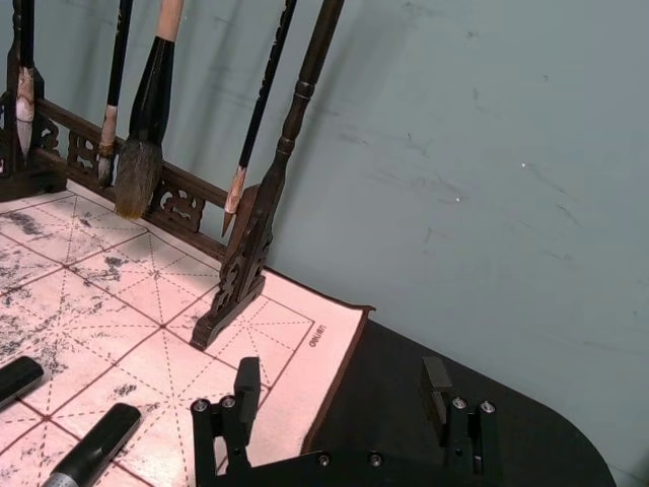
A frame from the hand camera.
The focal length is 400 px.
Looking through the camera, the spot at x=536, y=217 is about 14.4 inches away.
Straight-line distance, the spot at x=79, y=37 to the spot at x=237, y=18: 7.4 inches.
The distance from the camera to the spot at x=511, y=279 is 15.3 inches.
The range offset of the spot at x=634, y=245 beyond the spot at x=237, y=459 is 8.9 inches.
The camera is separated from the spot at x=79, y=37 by 16.5 inches.
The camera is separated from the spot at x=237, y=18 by 14.5 inches.
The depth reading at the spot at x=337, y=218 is 16.2 inches.
